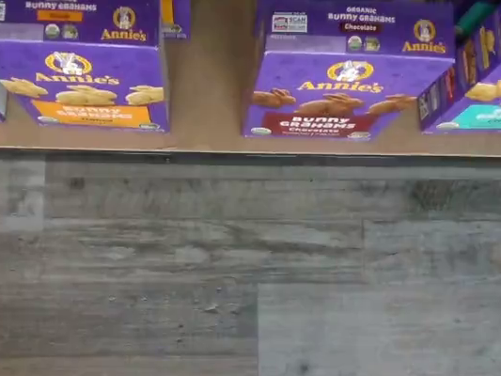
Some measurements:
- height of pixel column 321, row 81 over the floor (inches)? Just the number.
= 8.7
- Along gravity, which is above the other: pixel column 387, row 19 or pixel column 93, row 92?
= pixel column 387, row 19
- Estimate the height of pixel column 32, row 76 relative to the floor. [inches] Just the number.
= 8.2
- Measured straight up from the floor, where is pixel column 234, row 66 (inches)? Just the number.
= 2.7
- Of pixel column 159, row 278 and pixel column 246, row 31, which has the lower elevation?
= pixel column 159, row 278
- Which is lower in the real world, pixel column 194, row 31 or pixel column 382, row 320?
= pixel column 382, row 320
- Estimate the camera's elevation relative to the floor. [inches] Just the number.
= 25.7
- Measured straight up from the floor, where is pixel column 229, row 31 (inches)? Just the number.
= 2.7
